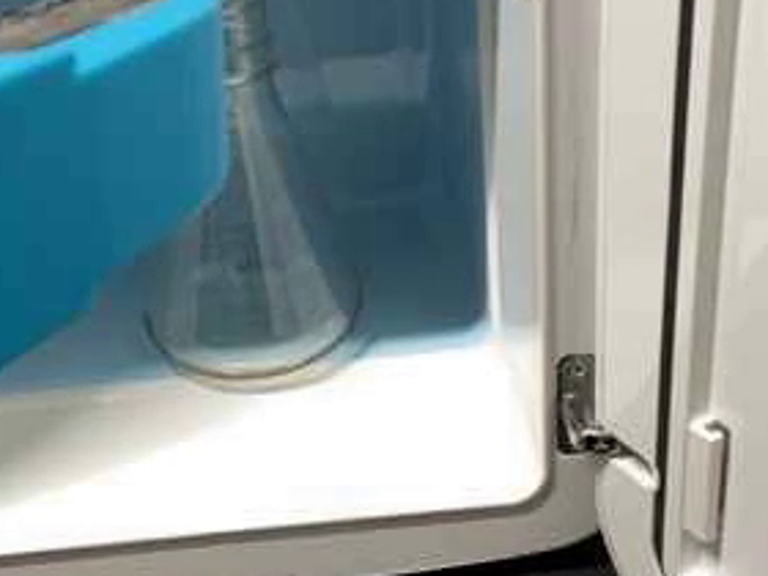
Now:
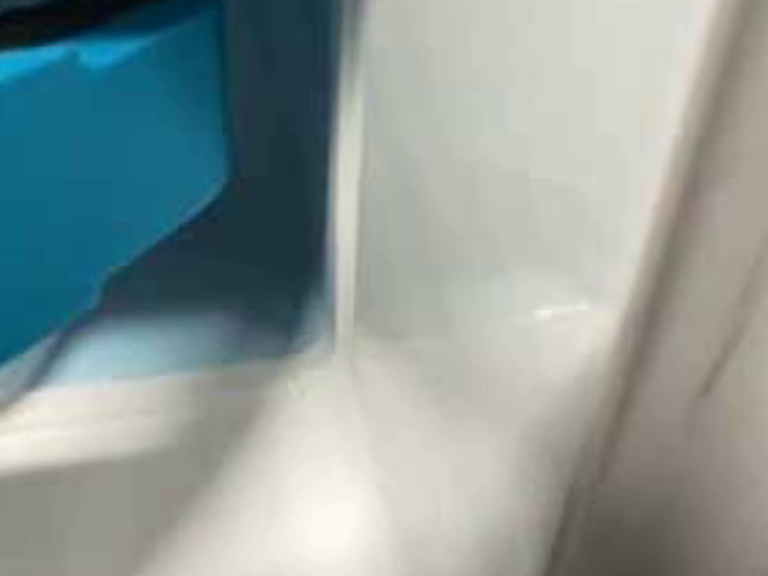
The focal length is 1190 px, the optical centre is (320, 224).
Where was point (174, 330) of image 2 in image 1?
[418, 338]
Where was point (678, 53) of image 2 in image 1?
[540, 131]
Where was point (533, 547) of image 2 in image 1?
[540, 304]
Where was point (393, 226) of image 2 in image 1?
[505, 245]
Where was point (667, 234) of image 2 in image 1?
[548, 178]
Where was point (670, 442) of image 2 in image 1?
[567, 250]
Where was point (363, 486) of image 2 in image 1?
[504, 384]
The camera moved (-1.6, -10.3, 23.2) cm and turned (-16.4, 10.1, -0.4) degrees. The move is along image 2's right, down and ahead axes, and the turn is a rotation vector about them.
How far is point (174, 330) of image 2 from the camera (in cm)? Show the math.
In image 1: (418, 338)
Lens distortion: small
Corrected for the turn = (418, 338) rotated by (16.4, -10.1, 0.4) degrees = (207, -7)
Disparity in y = -7 - 330 = -337 px
Pixels from centre = -7 - 224 = -231 px
Depth = (focal length × move down - pixels from centre × move ahead) / disparity = (1190 × (-10.3) - (-231) × 23.2) / (-337) = (-12257 - (-5359.2)) / (-337) = -6897.8 / (-337) = 20.5 cm
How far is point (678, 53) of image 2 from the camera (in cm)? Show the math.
In image 1: (540, 131)
Lens distortion: small
Corrected for the turn = (540, 131) rotated by (16.4, -10.1, 0.4) degrees = (336, -225)
Disparity in x = 336 - 678 = -342 px
Pixels from centre = 336 - 320 = 16 px
Depth = (focal length × move right - pixels from centre × move ahead) / disparity = (1190 × (-1.6) - 16 × 23.2) / (-342) = (-1904 - 371.2) / (-342) = -2275.2 / (-342) = 6.7 cm
